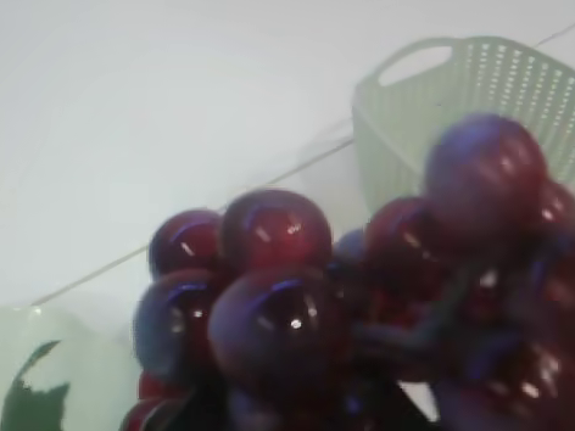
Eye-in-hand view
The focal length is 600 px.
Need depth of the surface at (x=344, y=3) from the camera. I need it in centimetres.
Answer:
67.9
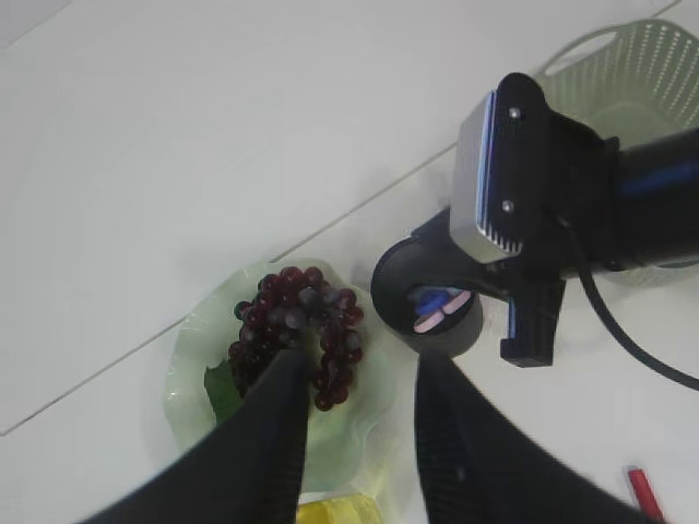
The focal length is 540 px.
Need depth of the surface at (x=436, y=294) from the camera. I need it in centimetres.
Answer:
40.6
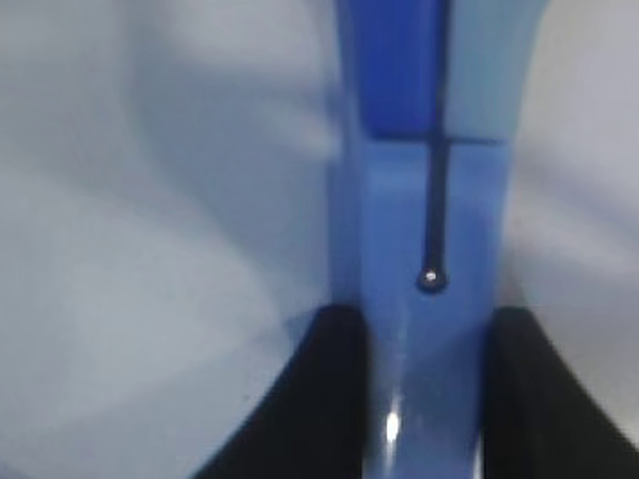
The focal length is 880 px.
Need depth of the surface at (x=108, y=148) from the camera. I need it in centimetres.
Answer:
10.4
